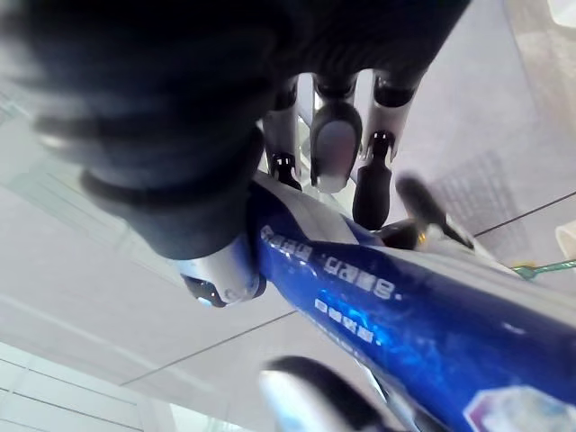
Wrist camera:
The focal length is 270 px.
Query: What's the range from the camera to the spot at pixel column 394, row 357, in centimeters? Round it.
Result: Relative to the camera, the spot at pixel column 394, row 357 sits at a depth of 6 centimeters.
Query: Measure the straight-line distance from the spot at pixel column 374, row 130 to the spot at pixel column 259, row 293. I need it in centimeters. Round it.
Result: The spot at pixel column 374, row 130 and the spot at pixel column 259, row 293 are 9 centimeters apart.
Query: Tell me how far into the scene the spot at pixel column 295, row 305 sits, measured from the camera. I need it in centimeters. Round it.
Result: The distance from the camera to the spot at pixel column 295, row 305 is 9 centimeters.
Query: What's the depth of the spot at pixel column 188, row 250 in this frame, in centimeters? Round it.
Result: The spot at pixel column 188, row 250 lies at roughly 8 centimeters from the camera.
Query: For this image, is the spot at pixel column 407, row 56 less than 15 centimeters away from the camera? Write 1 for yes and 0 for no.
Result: 1
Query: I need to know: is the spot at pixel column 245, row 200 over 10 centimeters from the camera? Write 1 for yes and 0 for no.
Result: 0
